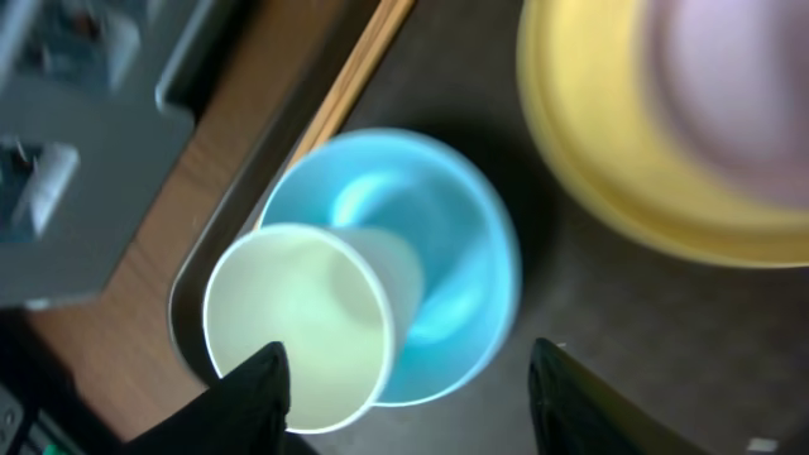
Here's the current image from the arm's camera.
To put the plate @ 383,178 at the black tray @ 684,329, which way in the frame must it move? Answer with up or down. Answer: down
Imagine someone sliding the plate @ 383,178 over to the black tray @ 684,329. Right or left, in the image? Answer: right
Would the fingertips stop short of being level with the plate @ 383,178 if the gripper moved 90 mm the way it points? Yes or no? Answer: yes
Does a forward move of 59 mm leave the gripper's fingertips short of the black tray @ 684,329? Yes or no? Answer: yes
